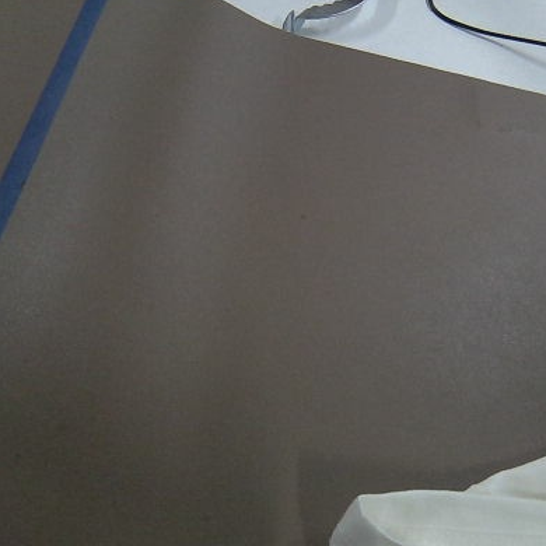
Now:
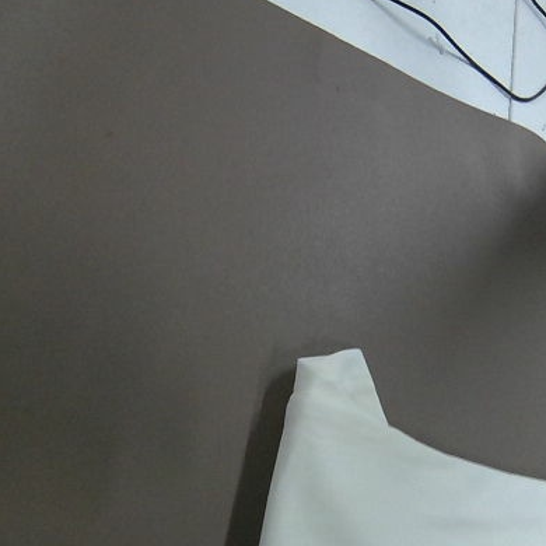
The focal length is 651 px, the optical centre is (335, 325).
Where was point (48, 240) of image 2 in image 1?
[266, 323]
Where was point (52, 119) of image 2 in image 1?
[251, 213]
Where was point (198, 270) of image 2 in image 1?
[405, 329]
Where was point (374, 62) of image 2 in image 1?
[531, 96]
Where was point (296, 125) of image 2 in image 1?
[468, 172]
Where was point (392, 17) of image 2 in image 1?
[524, 56]
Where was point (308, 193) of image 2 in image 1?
[495, 236]
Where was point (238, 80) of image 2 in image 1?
[406, 143]
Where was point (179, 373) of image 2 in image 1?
[408, 432]
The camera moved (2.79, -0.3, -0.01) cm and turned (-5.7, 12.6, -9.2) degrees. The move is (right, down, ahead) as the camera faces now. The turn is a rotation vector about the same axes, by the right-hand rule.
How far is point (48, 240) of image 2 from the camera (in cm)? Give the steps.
Match in image 1: (266, 323)
Lens distortion: small
Corrected for the turn = (266, 323) rotated by (5.7, -12.6, 9.2) degrees = (122, 233)
Parallax in x = 122 - 48 = 74 px
Pixels from centre = 122 - 335 = -213 px
Depth = (focal length * move right - pixels from centre * move ahead) / parallax = (651 * 2.79 - (-213) * (-0.01)) / 74 = (1816.29 - 2.13) / 74 = 1814.16 / 74 = 24.5 cm
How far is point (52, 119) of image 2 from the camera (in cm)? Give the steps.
Match in image 1: (251, 213)
Lens distortion: small
Corrected for the turn = (251, 213) rotated by (5.7, -12.6, 9.2) degrees = (122, 112)
Parallax in x = 122 - 52 = 70 px
Pixels from centre = 122 - 335 = -213 px
Depth = (focal length * move right - pixels from centre * move ahead) / parallax = (651 * 2.79 - (-213) * (-0.01)) / 70 = (1816.29 - 2.13) / 70 = 1814.16 / 70 = 25.9 cm
